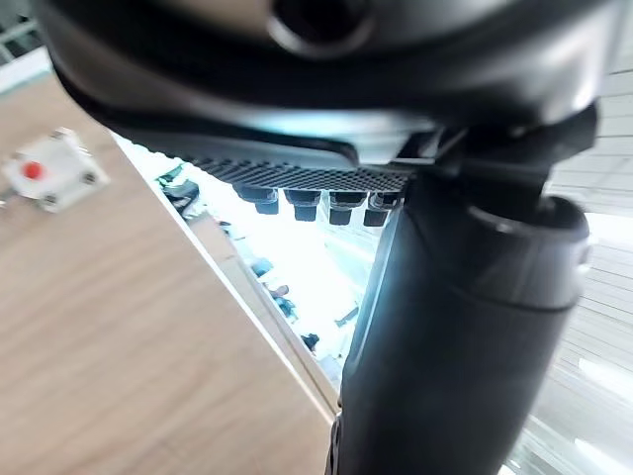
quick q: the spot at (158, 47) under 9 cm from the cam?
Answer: yes
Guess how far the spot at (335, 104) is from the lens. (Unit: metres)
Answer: about 0.04 m
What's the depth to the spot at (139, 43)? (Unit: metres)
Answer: about 0.04 m
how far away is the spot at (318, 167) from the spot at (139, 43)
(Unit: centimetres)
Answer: about 3 cm
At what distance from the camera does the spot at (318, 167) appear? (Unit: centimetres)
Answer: about 6 cm
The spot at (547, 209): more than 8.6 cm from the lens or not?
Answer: no
